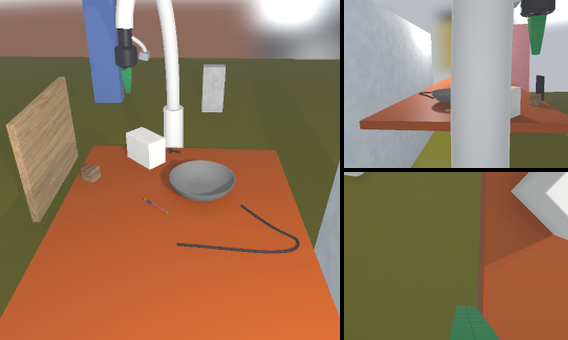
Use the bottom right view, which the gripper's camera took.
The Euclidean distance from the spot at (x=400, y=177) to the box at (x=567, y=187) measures 34.5in.
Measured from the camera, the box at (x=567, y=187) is 8.4in away.
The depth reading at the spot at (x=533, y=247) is 12.6in.
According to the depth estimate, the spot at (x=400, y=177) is 39.5in from the camera.
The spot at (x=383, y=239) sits 41.5in from the camera.
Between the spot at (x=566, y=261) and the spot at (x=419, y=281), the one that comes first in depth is the spot at (x=566, y=261).
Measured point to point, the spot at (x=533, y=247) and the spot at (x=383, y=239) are 32.4in apart.
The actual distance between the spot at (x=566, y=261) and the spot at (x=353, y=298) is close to 37.8in.
